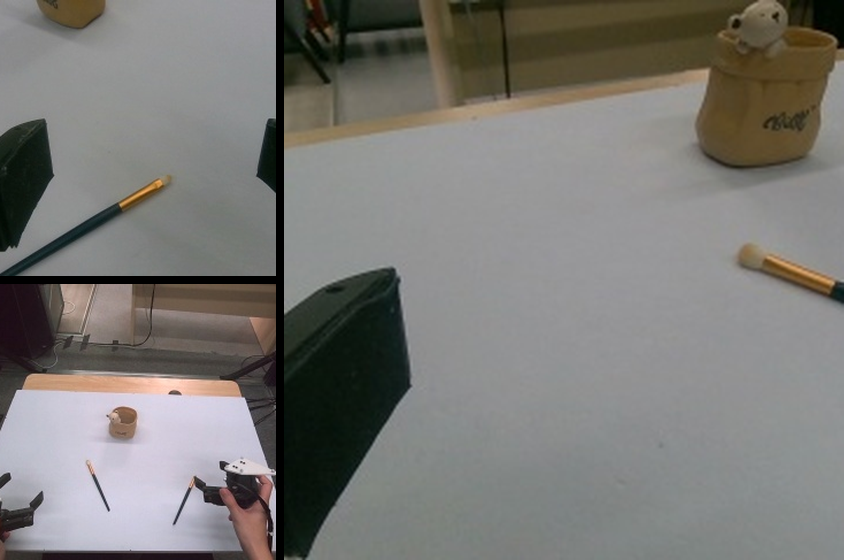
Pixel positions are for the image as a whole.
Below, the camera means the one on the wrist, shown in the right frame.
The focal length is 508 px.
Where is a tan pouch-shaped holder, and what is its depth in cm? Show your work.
Location: (767, 99)
Opposite edges: (711, 73), (821, 100)
Apparent size = √((821 - 711)² + (100 - 73)²) = 113 px
True size ≈ 7.5 cm
Depth = focal length × true size / apparent size = 508 × 7.5 / 113 = 33.7 cm
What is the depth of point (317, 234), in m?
0.284
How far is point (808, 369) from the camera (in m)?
0.203
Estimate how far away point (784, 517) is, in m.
0.155
